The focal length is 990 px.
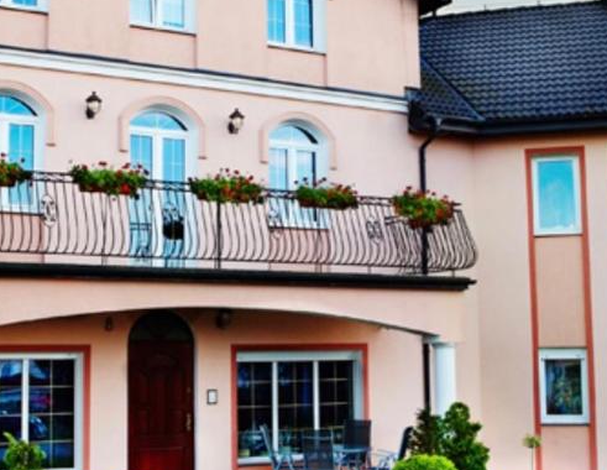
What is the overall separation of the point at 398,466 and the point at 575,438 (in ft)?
19.7

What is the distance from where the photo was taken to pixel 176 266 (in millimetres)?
13186

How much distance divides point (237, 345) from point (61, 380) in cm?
268

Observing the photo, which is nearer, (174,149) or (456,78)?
(174,149)

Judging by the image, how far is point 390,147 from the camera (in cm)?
1622

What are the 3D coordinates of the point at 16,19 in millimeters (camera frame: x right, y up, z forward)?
(-3879, 2924, 13070)

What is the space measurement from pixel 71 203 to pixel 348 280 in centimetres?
382

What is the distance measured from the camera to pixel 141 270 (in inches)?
463

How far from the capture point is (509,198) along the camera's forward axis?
17.2 m

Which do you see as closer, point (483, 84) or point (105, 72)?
point (105, 72)

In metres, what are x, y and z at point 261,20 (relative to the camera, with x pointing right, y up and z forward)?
(-0.65, 3.29, 15.14)

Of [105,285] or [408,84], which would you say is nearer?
[105,285]

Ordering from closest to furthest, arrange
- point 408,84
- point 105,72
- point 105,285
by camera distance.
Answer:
point 105,285
point 105,72
point 408,84

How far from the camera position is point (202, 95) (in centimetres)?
1443

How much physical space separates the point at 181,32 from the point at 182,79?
0.74 meters

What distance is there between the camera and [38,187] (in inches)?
505

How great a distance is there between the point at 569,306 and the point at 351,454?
16.2 ft

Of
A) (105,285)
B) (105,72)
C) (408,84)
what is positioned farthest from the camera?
(408,84)

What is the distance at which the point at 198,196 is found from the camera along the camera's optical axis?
41.3 feet

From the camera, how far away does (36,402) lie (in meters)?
13.0

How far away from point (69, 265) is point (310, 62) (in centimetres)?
608

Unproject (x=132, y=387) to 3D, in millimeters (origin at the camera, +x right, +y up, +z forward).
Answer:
(-2381, -2130, 13732)

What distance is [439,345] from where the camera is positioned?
14.5 metres
